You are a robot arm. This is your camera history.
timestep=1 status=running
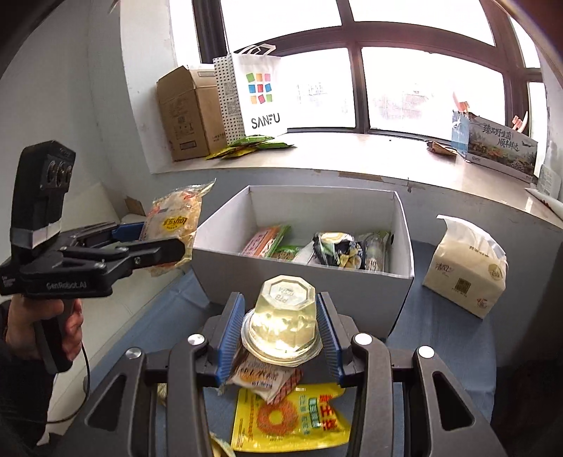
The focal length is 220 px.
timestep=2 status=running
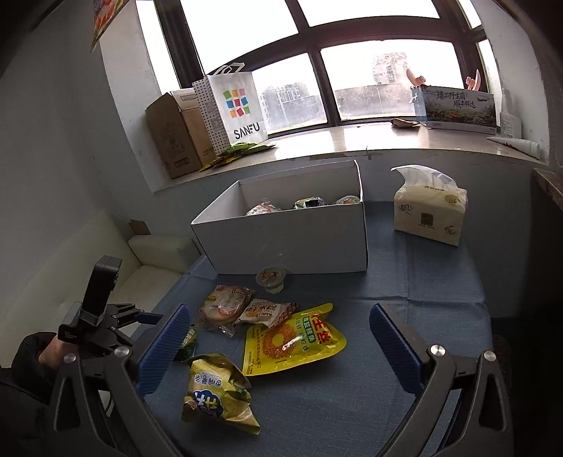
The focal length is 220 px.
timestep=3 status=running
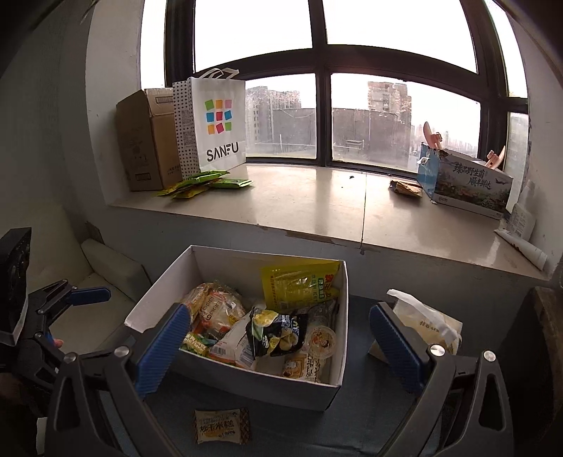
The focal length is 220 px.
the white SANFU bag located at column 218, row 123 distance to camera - 73.4 centimetres
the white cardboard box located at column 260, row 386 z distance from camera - 20.7 centimetres
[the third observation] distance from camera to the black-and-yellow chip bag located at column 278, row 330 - 27.4 centimetres
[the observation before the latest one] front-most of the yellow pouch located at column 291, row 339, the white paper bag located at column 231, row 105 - The yellow pouch
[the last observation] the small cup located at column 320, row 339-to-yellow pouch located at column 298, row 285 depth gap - 5.9 centimetres
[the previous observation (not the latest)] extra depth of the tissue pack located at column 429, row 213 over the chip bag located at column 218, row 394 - 12.7 centimetres
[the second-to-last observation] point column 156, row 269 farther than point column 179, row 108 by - 40.0 centimetres
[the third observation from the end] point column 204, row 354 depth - 7.4 centimetres
